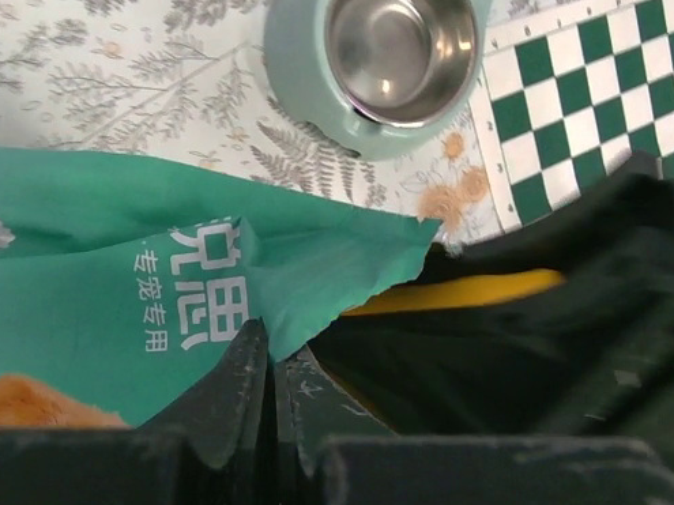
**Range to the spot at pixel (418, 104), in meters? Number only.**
0.443

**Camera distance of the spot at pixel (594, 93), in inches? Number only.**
22.1

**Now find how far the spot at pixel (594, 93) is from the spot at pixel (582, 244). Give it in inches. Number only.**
16.7

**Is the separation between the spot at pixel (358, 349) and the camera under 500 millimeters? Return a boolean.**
true

